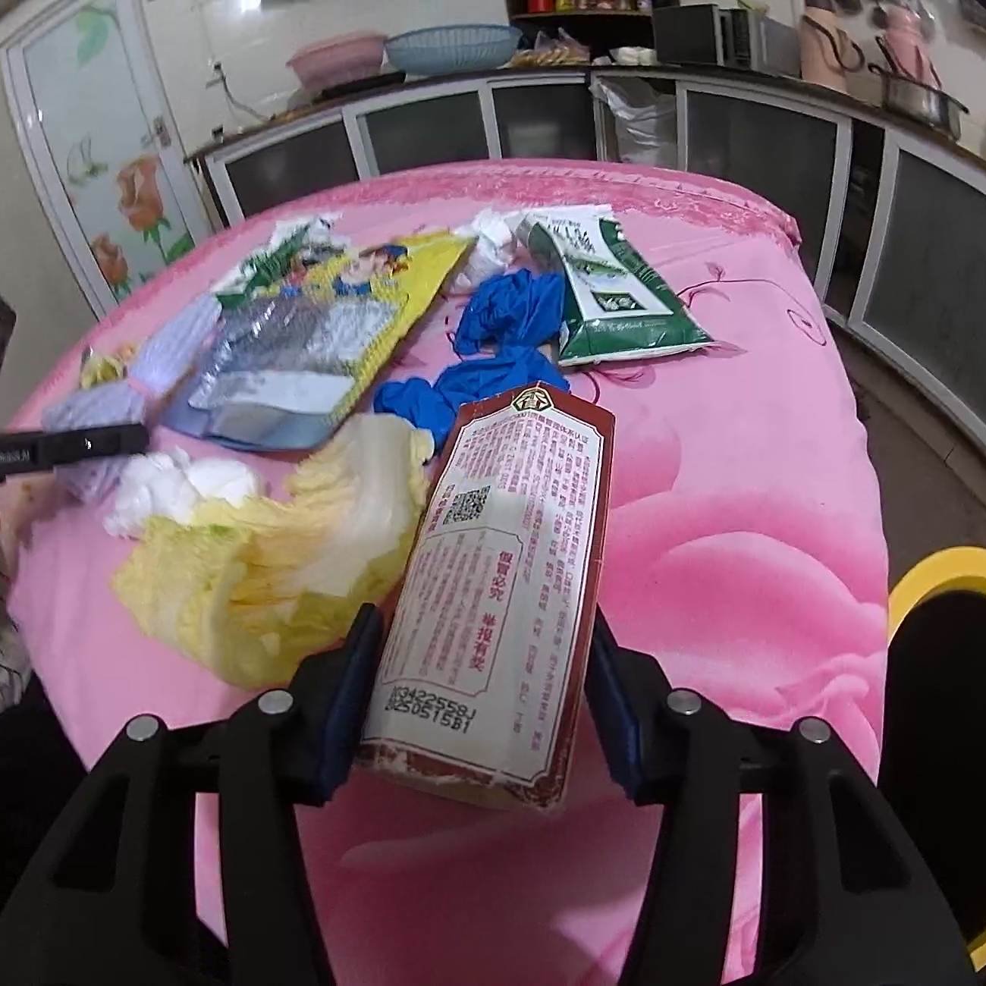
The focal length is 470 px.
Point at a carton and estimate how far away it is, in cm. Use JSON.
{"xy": [510, 577], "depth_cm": 9.6}
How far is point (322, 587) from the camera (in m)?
0.132
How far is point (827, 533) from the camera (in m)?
0.148
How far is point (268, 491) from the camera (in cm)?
20.5
